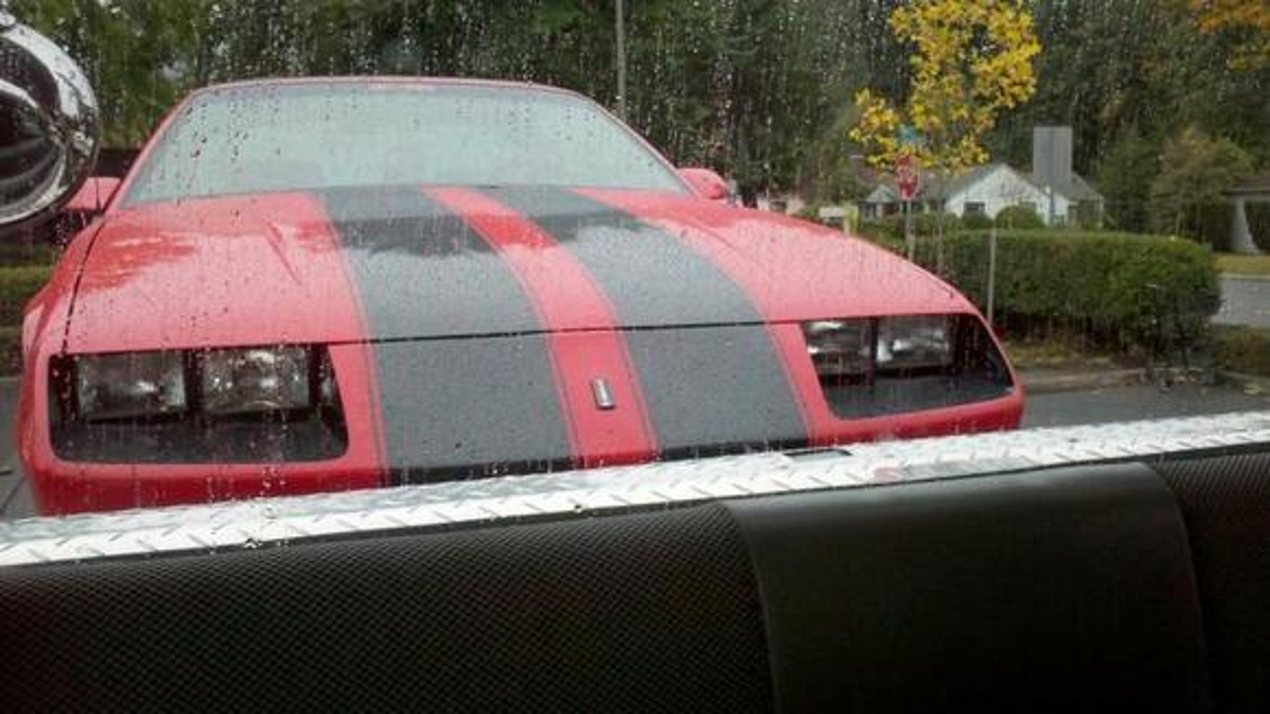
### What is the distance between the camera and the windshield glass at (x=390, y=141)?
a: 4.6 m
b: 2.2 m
a

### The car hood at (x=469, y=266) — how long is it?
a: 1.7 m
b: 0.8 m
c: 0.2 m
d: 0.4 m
a

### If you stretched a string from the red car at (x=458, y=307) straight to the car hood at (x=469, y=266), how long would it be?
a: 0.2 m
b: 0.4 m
a

